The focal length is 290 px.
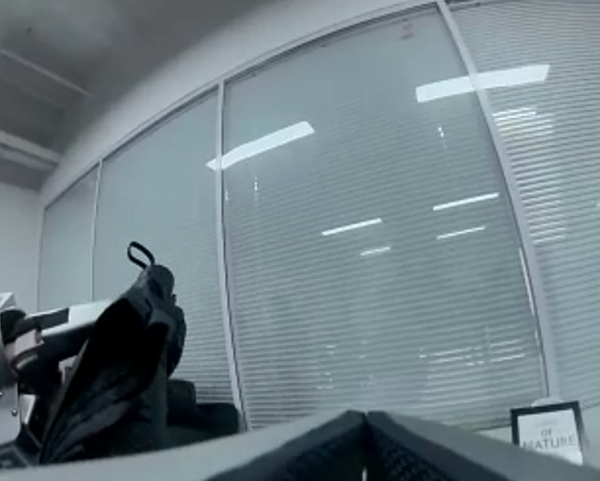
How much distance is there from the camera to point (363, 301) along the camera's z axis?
930 millimetres

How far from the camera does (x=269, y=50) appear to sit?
4.595 ft

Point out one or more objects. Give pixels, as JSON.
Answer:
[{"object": "umbrella", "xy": [120, 356]}]

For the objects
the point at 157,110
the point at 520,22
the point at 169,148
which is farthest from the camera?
the point at 157,110

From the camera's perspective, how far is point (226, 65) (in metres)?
1.529

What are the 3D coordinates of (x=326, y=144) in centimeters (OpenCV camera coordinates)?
(9.3, -36.9, 111.8)

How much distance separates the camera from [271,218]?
1.163 metres

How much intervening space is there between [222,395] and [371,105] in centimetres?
127.9

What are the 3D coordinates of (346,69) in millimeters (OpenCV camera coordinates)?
(169, -722, 1161)

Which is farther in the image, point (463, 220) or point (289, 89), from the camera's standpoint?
point (289, 89)

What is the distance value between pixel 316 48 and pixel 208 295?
1.194 metres

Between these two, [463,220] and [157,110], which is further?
[157,110]

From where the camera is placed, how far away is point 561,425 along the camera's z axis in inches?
14.94

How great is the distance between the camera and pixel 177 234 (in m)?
1.396

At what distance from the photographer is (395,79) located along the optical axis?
1047mm

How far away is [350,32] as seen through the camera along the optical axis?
47.50 inches

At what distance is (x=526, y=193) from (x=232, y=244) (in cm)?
109.6

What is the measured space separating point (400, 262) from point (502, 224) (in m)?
0.345
